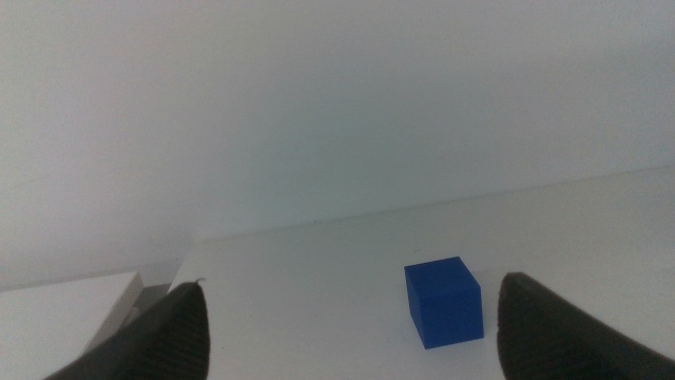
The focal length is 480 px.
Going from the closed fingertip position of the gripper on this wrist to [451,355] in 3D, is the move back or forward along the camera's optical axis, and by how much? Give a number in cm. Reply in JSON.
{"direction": "forward", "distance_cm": 26.8}

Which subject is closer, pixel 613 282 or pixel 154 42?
pixel 613 282

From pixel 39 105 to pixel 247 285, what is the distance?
33.9cm

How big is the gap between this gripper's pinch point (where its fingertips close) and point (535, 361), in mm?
42

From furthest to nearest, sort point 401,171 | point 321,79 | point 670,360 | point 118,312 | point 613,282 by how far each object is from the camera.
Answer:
point 401,171 > point 321,79 > point 118,312 > point 613,282 > point 670,360

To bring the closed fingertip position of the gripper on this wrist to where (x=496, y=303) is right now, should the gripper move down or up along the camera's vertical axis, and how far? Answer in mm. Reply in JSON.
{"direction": "down", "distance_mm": 72}

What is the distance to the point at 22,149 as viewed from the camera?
0.604 meters

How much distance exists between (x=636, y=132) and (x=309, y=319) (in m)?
0.488

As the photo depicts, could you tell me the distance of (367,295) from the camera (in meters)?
0.481

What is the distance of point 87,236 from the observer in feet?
2.140

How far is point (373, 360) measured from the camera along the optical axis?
396mm

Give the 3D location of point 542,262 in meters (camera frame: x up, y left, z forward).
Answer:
(-0.073, -0.207, 0.484)

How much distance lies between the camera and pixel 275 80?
582 millimetres

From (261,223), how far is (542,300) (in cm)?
57.5

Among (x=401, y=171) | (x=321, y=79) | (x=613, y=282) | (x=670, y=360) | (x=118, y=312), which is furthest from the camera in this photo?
(x=401, y=171)

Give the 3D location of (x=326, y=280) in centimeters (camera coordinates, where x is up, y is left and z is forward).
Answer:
(-9.8, 1.2, 51.8)

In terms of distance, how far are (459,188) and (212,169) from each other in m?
0.328

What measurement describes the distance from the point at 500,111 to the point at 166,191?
0.445 m

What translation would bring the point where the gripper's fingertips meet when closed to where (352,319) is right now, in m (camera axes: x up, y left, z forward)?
(-0.090, -0.011, 0.330)

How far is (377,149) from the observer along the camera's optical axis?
620 mm

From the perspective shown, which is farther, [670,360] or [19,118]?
[19,118]

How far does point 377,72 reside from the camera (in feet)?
1.911

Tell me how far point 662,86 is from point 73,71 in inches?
28.44

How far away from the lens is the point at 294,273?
0.543 m

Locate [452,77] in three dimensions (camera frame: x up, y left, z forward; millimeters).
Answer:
(138, -142, 588)

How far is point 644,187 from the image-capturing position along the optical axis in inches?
23.45
